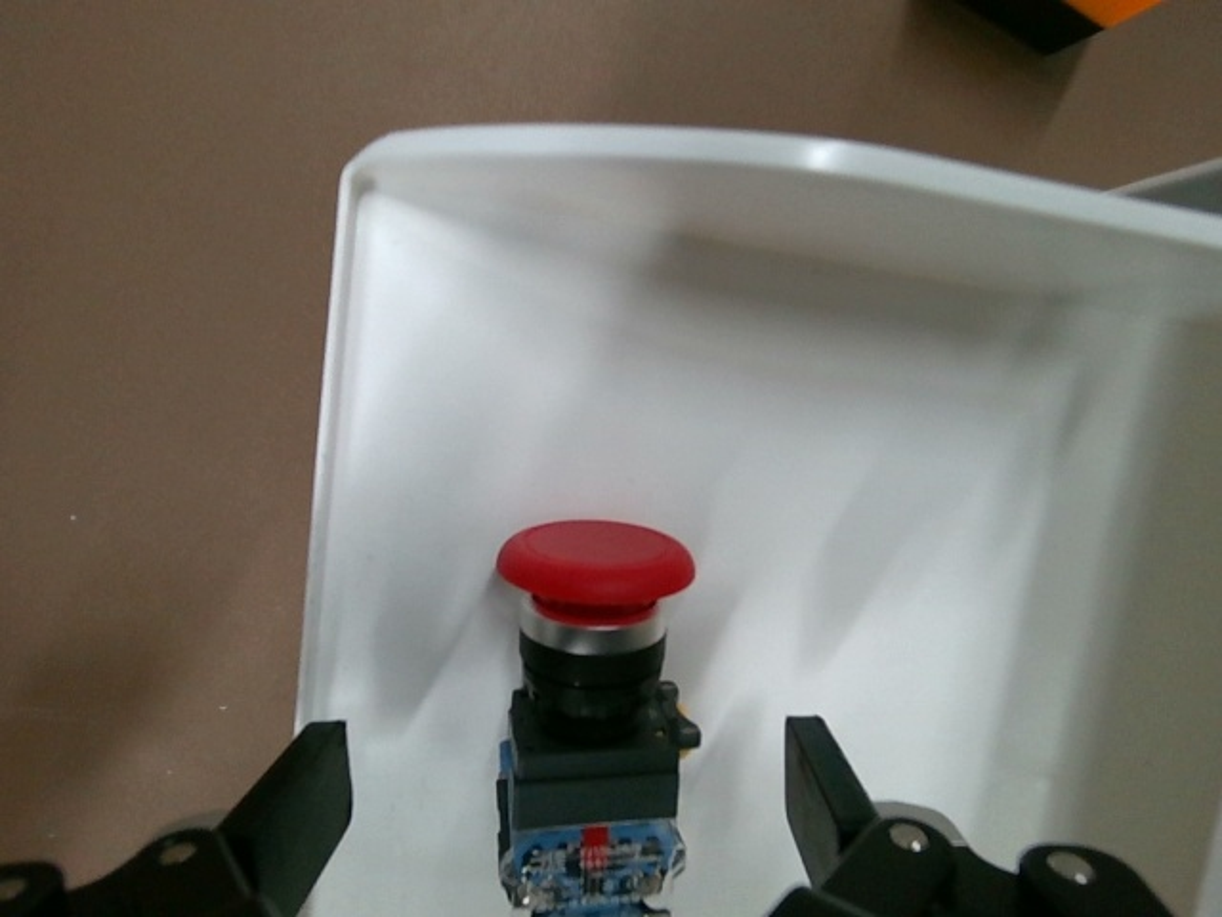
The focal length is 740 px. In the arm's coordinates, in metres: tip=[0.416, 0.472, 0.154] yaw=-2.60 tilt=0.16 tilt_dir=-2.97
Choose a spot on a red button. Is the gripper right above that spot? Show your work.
Red button: pixel (594, 715)
Going straight down, the gripper lands at: (566, 730)
Offset right in the picture ≈ 0.005 m
Offset up in the picture ≈ 0.010 m
Picture right, in the arm's axes = (cos(yaw), sin(yaw)) = (cos(-2.60), sin(-2.60)) = (-0.857, -0.516)
Picture up, in the arm's axes = (-sin(yaw), cos(yaw)) = (0.516, -0.857)
Move = offset right · picture right + offset up · picture up = 0.005 · (-0.857, -0.516) + 0.010 · (0.516, -0.857) = (0.001, -0.011) m
Goal = tip + move = (0.416, 0.472) + (0.001, -0.011) = (0.417, 0.461) m
Length of the move = √(0.001² + (-0.011)²) = 0.011 m
Lined up (within 0.02 m)? 0.011 < 0.02, so yes
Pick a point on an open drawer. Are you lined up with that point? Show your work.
Open drawer: pixel (382, 419)
Going straight down, the gripper lands at: (566, 730)
Offset right in the picture ≈ -0.036 m
Offset up in the picture ≈ 0.070 m
Picture right, in the arm's axes = (cos(yaw), sin(yaw)) = (cos(-2.60), sin(-2.60)) = (-0.857, -0.516)
Picture up, in the arm's axes = (-sin(yaw), cos(yaw)) = (0.516, -0.857)
Move = offset right · picture right + offset up · picture up = -0.036 · (-0.857, -0.516) + 0.070 · (0.516, -0.857) = (0.067, -0.041) m
Goal = tip + move = (0.416, 0.472) + (0.067, -0.041) = (0.483, 0.431) m
Length of the move = √(0.067² + (-0.041)²) = 0.079 m
Lined up (within 0.02 m)? 0.079 ≥ 0.02, so no
